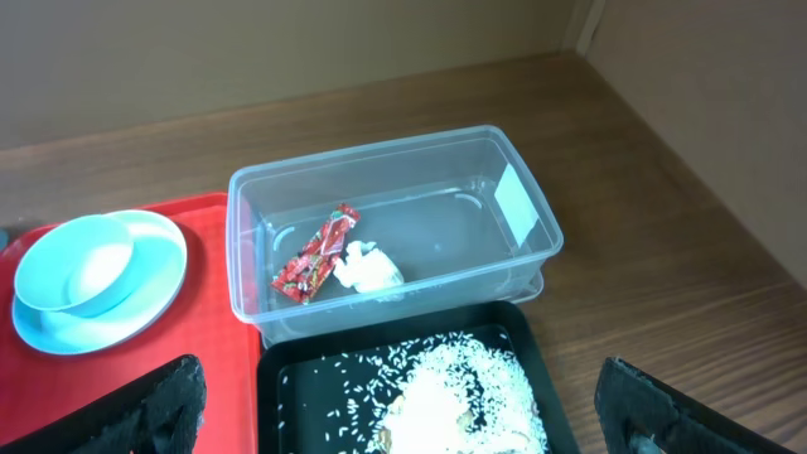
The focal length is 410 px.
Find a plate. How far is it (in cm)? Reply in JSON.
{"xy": [59, 333], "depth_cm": 43.4}
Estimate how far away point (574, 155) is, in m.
0.600
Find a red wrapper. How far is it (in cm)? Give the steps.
Location: (304, 275)
Edges: (287, 296), (352, 209)
Apparent size = sqrt((352 - 287)**2 + (296 - 209)**2) = 109 px
Actual size ~ 13.0 cm
Depth = focal length * actual size / apparent size = 410 * 13.0 / 109 = 48.9 cm
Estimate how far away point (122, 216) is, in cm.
51.4
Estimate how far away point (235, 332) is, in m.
0.440
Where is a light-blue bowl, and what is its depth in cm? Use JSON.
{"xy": [71, 281], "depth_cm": 47.4}
